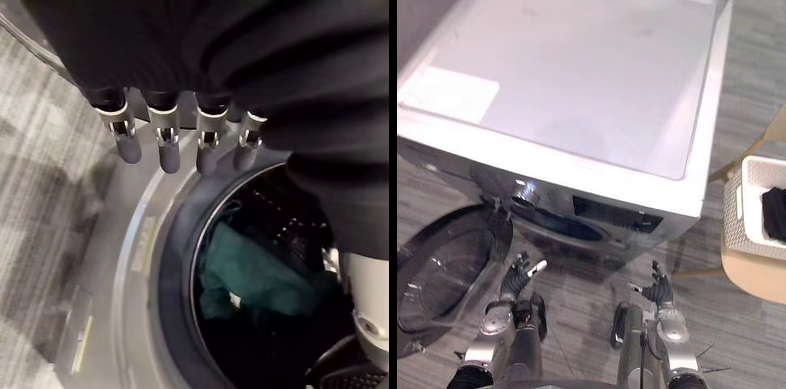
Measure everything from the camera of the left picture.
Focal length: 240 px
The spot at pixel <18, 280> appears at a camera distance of 22.7in.
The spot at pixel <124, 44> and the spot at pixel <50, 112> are 26.4in apart.
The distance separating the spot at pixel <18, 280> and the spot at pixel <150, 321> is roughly 16.7in.
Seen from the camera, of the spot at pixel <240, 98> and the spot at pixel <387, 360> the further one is the spot at pixel <387, 360>.
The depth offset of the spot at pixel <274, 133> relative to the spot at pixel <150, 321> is -9.4in.
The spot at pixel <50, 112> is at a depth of 25.1in.
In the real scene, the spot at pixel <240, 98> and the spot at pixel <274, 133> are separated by 0.5in, point to point.
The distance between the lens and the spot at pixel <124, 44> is 2.8in.
